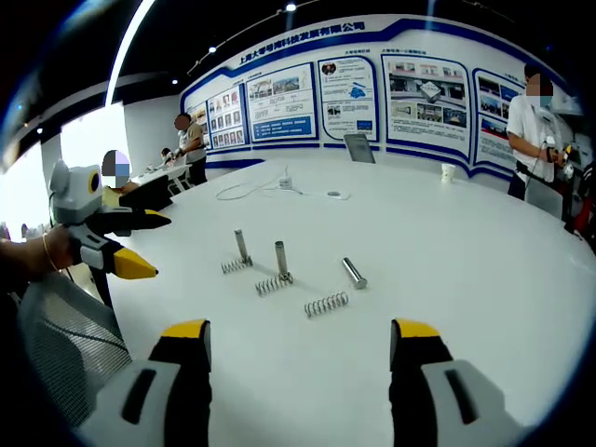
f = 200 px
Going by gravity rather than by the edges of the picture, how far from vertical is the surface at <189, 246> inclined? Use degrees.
approx. 90 degrees
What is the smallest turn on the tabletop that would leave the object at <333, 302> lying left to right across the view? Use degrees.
approx. 18 degrees
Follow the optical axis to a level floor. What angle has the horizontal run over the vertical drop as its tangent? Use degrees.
approx. 63 degrees
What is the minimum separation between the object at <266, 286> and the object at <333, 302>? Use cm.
approx. 5 centimeters
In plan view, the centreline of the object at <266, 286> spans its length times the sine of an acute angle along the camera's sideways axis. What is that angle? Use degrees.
approx. 63 degrees
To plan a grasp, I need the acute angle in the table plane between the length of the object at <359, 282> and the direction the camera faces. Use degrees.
approx. 15 degrees
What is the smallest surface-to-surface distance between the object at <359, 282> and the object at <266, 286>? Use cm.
approx. 8 centimeters
